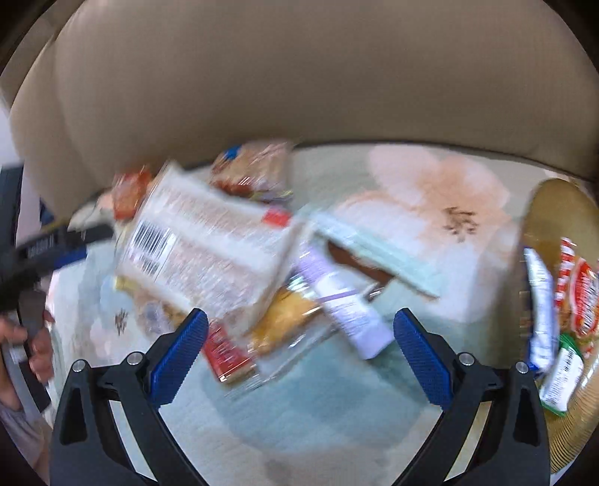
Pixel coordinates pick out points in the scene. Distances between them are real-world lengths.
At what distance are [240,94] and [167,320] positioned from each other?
0.197 m

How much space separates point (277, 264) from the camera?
0.144 metres

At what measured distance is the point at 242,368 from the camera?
0.477 ft

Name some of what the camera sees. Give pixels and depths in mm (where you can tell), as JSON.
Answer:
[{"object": "purple-white tube-like pack", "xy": [348, 307], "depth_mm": 143}, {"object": "small red pack", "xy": [225, 351], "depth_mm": 150}, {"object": "round woven basket", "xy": [562, 209]}]

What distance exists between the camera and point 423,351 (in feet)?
0.241

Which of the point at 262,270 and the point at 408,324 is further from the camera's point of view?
the point at 262,270

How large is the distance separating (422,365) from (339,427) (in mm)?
104

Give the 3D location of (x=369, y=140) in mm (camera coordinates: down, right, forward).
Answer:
(-110, 71, 214)

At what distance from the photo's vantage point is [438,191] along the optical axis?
19.0cm

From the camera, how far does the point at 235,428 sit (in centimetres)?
13.6

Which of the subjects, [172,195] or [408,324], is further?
[172,195]

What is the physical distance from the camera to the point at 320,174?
21.6cm

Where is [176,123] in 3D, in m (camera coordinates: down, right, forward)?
(-0.127, -0.128, 0.188)

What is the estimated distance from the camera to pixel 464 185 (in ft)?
0.613

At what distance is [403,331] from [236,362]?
11.6 centimetres

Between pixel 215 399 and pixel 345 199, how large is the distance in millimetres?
207

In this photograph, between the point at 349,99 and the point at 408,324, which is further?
the point at 349,99

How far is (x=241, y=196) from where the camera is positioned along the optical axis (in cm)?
17.9
